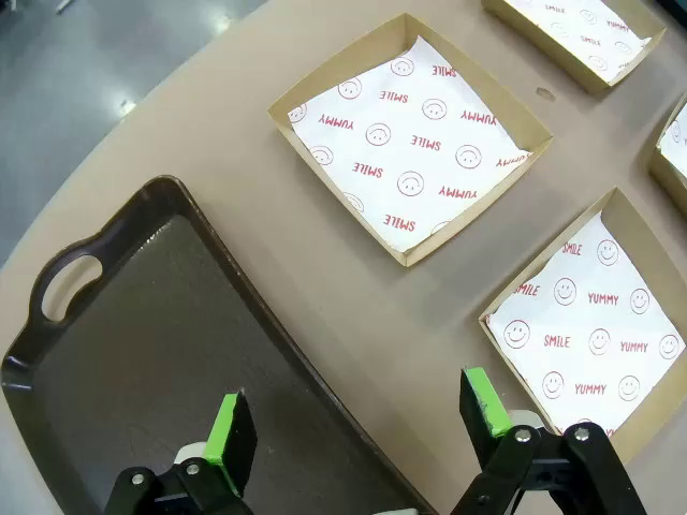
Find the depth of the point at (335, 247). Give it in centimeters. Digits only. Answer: 25.4
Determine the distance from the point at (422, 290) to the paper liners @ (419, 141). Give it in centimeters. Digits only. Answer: 10.3
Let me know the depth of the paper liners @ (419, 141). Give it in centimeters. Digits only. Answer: 25.7
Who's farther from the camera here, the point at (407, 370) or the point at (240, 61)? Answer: point at (240, 61)
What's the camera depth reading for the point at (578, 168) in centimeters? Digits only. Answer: 23.8
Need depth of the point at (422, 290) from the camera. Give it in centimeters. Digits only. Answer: 24.2
